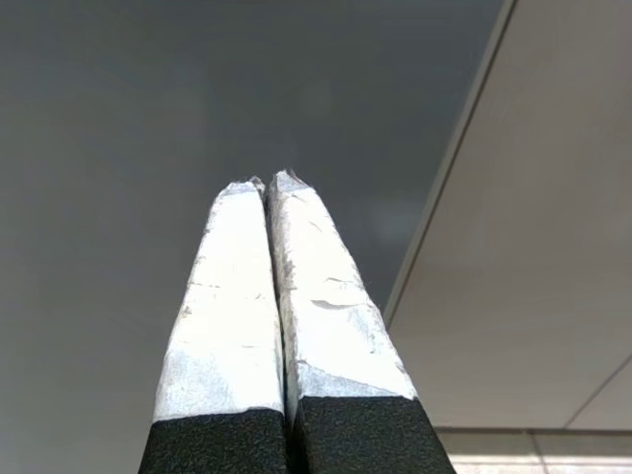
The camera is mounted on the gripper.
What depth does the camera see pixel x=16, y=416 at?
a: 32.3 cm
b: 65.3 cm
Answer:
b
Q: distance between pixel x=16, y=416 and pixel x=50, y=310?
a: 21.9 cm
b: 37.9 cm
Answer:
a
Let me know whether pixel x=114, y=294 is farther from the camera than 30 cm.
a: Yes
b: No
Answer:
a
what depth is pixel x=412, y=86 at
a: 84.3 cm
b: 39.9 cm
c: 178.4 cm
d: 18.9 cm
Answer:
b
How far does the camera sit from pixel x=50, y=310?
a: 102.3 cm
b: 51.6 cm
c: 202.6 cm
Answer:
b
I need the depth offset of pixel x=462, y=285 relative to pixel x=166, y=40, please.
a: 35.2 cm
b: 64.1 cm
Answer:
a
